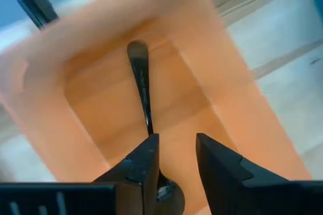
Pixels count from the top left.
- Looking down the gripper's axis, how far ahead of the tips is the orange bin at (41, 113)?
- 5.9 cm
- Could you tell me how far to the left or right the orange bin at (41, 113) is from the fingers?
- 11.5 cm to the left
